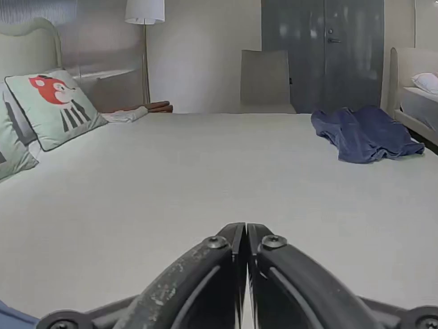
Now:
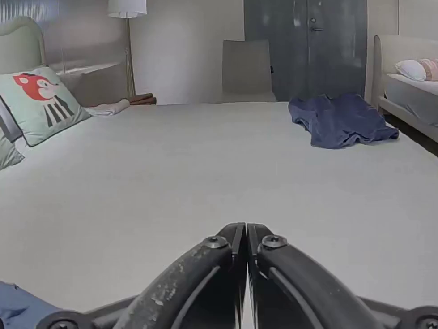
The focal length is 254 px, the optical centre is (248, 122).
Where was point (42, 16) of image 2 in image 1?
[59, 19]
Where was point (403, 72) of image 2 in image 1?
[420, 85]
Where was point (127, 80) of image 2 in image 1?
[142, 87]
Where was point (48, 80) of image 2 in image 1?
[65, 84]
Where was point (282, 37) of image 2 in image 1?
[300, 48]
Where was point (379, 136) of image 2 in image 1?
[405, 151]
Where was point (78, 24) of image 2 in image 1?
[95, 29]
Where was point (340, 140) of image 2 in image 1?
[367, 155]
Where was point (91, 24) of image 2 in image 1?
[108, 29]
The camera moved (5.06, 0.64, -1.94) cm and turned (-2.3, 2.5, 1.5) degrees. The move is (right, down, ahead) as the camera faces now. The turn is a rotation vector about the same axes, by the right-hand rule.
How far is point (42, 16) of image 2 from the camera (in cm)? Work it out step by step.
Same point in image 1: (59, 19)
Lens distortion: too large to triangulate
Depth ≈ 131.6 cm
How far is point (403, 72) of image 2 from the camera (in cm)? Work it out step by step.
Same point in image 1: (420, 85)
Lens distortion: too large to triangulate
Depth ≈ 237.9 cm
